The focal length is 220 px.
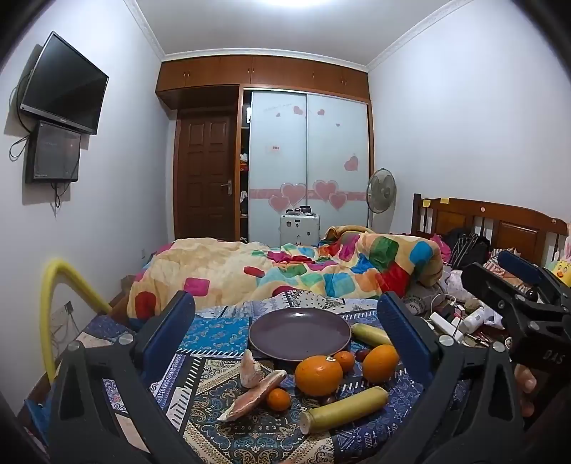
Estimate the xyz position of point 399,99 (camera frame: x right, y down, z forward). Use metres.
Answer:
(1.128, -1.310, 1.688)

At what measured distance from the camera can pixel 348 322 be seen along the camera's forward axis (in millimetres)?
445

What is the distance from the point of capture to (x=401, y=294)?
27.79 inches

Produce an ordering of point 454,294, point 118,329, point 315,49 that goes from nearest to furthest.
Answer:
point 118,329 → point 454,294 → point 315,49

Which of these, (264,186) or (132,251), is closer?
(132,251)

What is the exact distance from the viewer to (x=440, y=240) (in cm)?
130.7

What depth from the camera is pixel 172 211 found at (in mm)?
2639

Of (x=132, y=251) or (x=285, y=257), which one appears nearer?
(x=285, y=257)

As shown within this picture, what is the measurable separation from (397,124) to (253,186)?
64.06 inches

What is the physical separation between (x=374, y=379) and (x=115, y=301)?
5.983 feet

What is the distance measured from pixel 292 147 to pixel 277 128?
0.868 ft

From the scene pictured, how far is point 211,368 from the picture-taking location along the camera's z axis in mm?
294

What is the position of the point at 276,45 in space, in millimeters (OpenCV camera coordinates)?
(-111, -2057, 1796)

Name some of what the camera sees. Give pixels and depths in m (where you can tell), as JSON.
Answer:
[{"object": "yellow foam tube", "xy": [45, 303]}, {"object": "purple plate", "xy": [299, 334], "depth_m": 0.401}, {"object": "colourful quilt", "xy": [286, 271]}]

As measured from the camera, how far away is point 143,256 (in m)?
1.898

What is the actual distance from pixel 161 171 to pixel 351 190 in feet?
7.580

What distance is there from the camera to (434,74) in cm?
113.5

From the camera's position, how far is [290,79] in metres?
2.027
